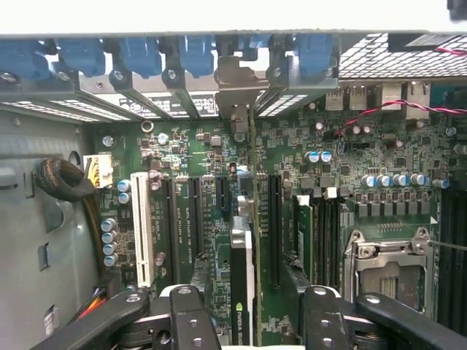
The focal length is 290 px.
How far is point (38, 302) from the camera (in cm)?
15.8
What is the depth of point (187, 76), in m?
0.11
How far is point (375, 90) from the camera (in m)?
0.20
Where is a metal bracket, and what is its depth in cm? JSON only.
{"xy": [241, 87], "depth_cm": 11.2}
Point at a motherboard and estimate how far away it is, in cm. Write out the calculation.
Location: (349, 195)
Edge pixels: (104, 246), (439, 201)
Apparent span = sqrt((439 - 104)^2 + (246 - 201)^2) = 338 px
True span: about 26.9 cm
Distance = focal length * true span / apparent span = 290 * 26.9 / 338 = 23.1 cm
